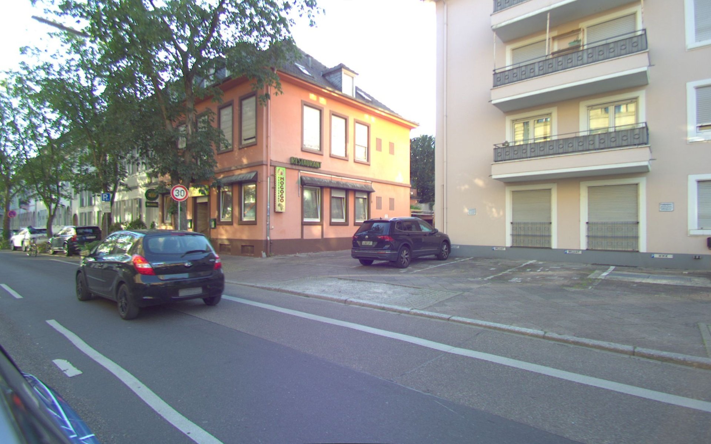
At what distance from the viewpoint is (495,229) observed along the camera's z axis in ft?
47.2

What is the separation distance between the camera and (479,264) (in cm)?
1295

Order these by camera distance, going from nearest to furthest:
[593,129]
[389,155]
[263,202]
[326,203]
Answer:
[593,129], [263,202], [326,203], [389,155]

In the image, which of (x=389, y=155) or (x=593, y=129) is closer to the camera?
(x=593, y=129)

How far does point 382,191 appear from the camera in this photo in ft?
76.8

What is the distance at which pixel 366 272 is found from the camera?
38.7 feet

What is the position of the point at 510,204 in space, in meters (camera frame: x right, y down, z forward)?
(6.11, -0.59, 14.04)

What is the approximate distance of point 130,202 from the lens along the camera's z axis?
26953 millimetres

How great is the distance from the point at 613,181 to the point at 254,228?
45.3 feet

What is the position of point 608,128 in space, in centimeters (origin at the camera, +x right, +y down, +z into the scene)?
(852, -296, 1216)

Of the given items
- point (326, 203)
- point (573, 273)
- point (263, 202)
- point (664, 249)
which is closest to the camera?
point (573, 273)

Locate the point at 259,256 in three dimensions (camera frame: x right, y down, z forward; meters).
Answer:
(-4.03, 1.56, 16.47)

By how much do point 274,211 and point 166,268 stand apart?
1139 cm

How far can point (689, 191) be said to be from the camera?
35.2 ft

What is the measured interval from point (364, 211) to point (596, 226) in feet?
40.7

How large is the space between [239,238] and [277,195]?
9.29 ft

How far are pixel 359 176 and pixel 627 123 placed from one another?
12818 millimetres

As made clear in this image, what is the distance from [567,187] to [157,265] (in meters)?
12.8

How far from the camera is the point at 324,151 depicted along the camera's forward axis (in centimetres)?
1947

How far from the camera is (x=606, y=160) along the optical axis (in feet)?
36.2

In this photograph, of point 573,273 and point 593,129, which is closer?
point 573,273

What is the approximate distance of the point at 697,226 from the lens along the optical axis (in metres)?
10.6

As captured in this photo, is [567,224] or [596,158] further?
[567,224]
